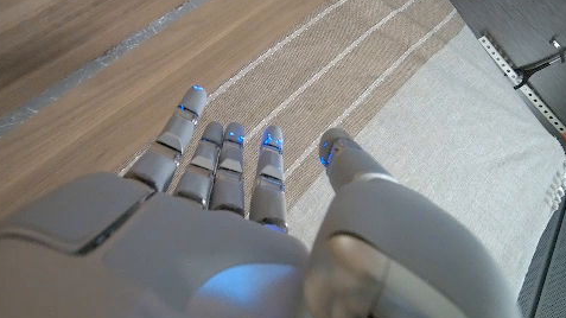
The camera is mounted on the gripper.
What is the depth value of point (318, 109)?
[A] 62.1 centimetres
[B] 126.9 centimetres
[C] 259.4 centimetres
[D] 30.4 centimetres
A
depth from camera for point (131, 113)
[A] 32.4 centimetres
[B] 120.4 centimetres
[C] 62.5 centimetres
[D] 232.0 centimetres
A
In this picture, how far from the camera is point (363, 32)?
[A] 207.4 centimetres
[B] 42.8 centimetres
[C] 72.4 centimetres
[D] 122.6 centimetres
C
